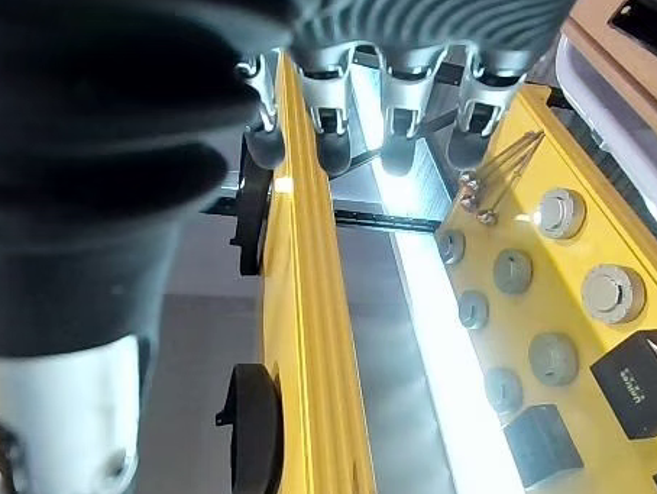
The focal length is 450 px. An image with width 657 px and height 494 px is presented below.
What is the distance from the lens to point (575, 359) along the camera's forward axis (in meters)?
0.71

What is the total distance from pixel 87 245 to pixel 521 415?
0.87 meters

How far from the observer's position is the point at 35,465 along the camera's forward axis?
2.61 inches

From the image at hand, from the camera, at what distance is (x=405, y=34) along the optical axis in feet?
0.32

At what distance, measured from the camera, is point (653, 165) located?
1.142 feet

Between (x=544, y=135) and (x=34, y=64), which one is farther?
(x=544, y=135)

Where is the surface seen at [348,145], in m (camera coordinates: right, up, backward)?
(0.007, 0.039, -0.173)

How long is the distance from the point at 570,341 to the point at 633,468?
7.56 inches

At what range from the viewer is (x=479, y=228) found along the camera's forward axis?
1023mm

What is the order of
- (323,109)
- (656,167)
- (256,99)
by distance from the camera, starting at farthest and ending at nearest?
1. (656,167)
2. (323,109)
3. (256,99)

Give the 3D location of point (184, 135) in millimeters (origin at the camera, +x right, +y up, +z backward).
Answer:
(-21, 16, -66)

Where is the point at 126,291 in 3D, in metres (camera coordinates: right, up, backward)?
(-0.029, -0.006, -0.065)

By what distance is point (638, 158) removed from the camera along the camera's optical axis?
358 mm

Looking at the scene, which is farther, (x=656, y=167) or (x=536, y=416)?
(x=536, y=416)

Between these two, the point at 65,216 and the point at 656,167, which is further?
the point at 656,167

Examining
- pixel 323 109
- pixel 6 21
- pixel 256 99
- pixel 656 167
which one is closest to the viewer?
pixel 6 21

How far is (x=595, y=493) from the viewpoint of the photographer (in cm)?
66.3

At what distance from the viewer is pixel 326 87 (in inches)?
5.68

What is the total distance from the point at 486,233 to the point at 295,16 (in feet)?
3.23

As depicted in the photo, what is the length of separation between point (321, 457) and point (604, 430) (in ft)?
1.72

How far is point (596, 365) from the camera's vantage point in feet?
2.08

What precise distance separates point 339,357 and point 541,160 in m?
0.63

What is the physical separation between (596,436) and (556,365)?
11.4 cm
